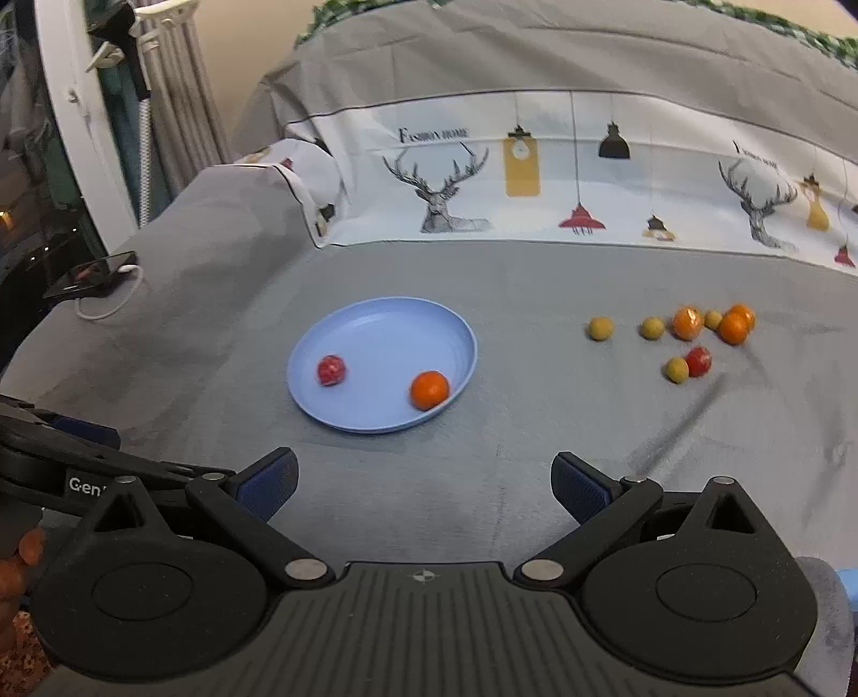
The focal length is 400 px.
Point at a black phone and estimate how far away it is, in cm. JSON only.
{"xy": [96, 276], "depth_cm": 35.2}
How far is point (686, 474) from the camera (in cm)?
27.3
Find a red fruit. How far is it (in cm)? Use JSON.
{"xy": [332, 366], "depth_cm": 41.8}
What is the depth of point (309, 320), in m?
0.525
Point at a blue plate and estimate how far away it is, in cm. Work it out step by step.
Position in the image: (389, 340)
Edges: (287, 365), (475, 365)
Size in pixels = 475 - 287 = 188 px
Real size ≈ 20.3 cm
Distance from the camera = focal length * real size / size in pixels = 400 * 20.3 / 188 = 43.2 cm
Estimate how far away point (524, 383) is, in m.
0.401
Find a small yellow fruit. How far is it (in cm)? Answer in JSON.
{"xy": [600, 327], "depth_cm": 42.5}
